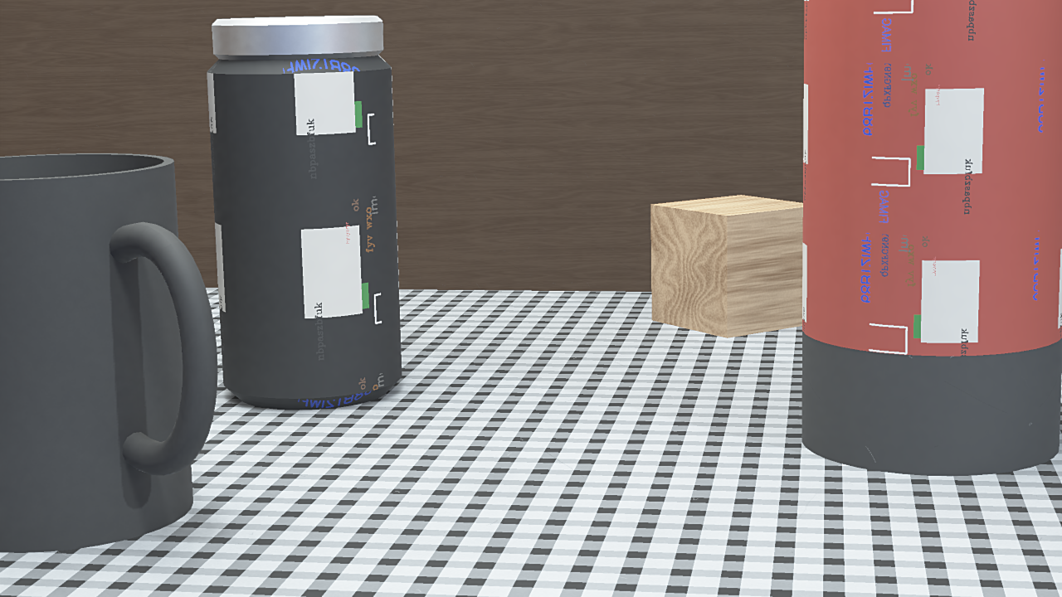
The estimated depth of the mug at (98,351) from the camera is 0.50 meters.
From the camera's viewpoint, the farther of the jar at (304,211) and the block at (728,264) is the block.
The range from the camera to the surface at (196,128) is 3.66 meters.
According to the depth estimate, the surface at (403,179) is 3.67 meters from the camera.
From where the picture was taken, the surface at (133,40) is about 3.63 meters away.
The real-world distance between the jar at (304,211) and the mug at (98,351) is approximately 0.16 meters.
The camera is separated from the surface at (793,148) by 3.65 meters.
